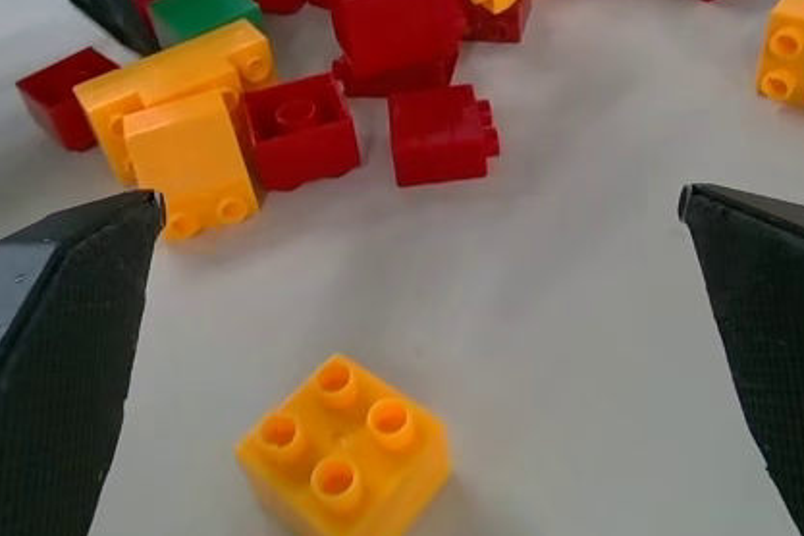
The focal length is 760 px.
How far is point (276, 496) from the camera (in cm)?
14.5
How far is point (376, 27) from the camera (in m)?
0.24
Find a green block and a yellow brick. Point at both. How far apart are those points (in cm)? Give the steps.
Green block: pixel (205, 6), depth ≈ 27.7 cm
Yellow brick: pixel (348, 459), depth ≈ 14.0 cm
Difference in the image plane ≈ 12.6 cm
Depth difference = 27.7 - 14.0 = 13.7 cm
Distance = √(difference in the image plane² + depth difference²) = √(12.6² + 13.7²) = 18.6 cm
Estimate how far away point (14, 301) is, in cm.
6.7
